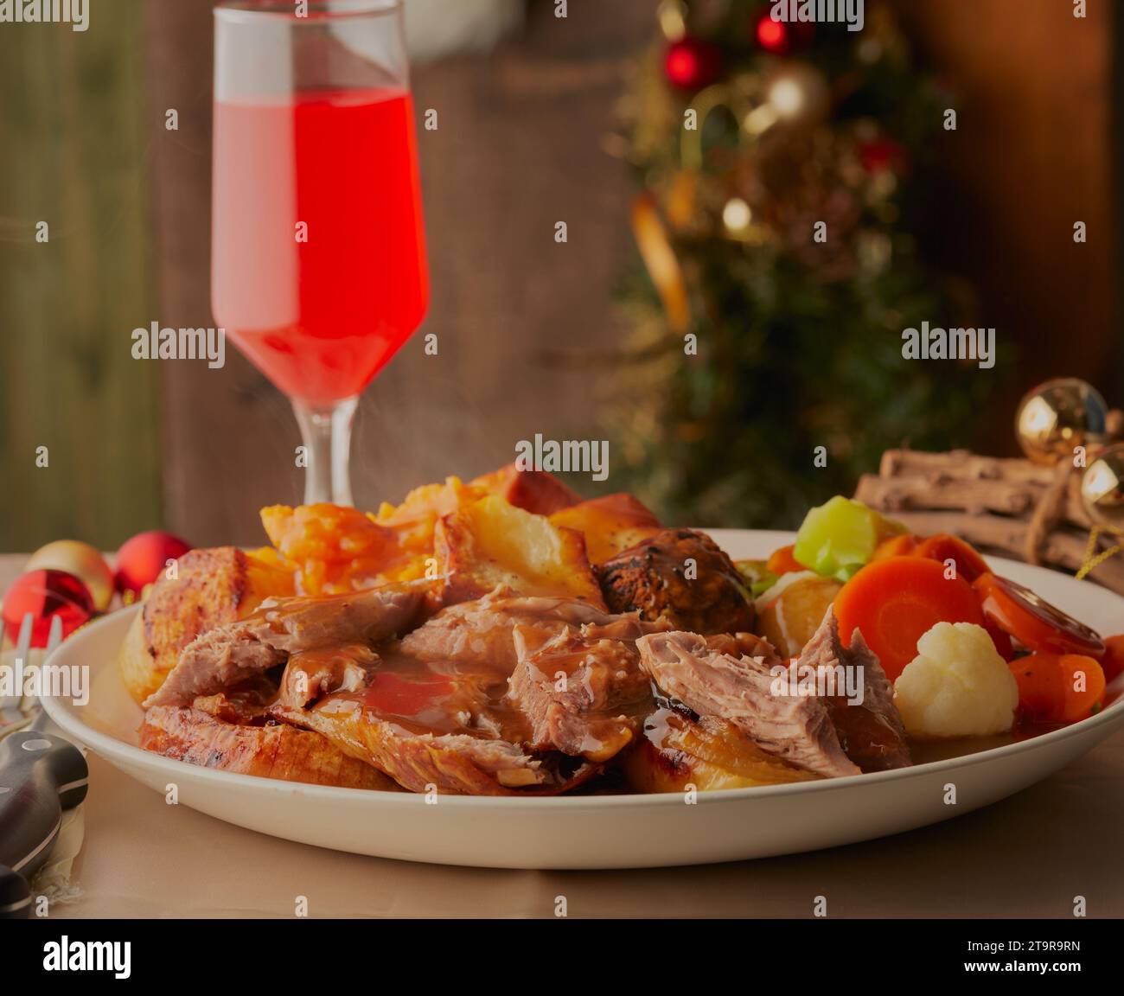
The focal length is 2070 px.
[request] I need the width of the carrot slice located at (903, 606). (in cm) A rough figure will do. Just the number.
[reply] 4
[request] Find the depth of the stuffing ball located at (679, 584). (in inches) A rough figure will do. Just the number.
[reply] 21
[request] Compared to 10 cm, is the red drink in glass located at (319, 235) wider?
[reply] no
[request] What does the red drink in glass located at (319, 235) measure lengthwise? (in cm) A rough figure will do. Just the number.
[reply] 10
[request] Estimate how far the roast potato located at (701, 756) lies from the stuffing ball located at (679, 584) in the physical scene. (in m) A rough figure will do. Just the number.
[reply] 0.09
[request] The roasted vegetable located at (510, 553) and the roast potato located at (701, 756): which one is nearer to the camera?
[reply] roast potato
